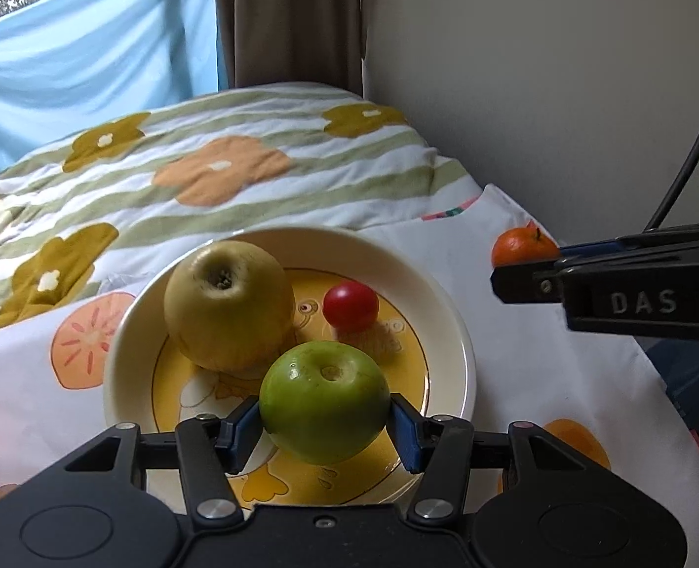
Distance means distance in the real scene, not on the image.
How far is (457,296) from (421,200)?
1.368 ft

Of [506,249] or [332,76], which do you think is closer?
[506,249]

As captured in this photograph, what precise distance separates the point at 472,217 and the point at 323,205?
13.88 inches

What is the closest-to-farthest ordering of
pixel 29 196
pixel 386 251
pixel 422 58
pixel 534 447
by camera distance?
pixel 534 447 → pixel 386 251 → pixel 29 196 → pixel 422 58

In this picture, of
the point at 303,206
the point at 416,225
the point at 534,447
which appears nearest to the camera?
the point at 534,447

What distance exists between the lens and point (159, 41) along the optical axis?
1013 millimetres

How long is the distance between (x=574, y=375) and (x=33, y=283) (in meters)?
0.77

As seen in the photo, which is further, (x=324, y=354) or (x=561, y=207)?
(x=561, y=207)

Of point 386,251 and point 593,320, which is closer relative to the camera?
point 593,320

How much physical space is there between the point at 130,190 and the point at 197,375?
626 mm

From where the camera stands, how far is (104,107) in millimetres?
1058

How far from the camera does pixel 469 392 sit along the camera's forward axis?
0.17 metres

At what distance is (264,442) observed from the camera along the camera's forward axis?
172mm

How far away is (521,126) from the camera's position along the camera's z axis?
719 millimetres

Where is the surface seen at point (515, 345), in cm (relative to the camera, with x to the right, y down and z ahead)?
(11.4, 4.0, 23.1)

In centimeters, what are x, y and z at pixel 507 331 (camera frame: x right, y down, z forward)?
(11.0, 3.1, 23.9)

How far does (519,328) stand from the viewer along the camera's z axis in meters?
0.24

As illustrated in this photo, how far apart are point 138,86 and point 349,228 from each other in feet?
3.81

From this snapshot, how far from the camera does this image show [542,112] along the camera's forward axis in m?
0.65

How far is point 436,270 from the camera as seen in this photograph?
0.28 m

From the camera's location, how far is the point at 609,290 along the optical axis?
0.09 m

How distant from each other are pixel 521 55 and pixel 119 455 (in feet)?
2.96

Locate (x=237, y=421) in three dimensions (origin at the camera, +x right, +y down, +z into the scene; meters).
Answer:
(-0.035, 0.043, 0.107)
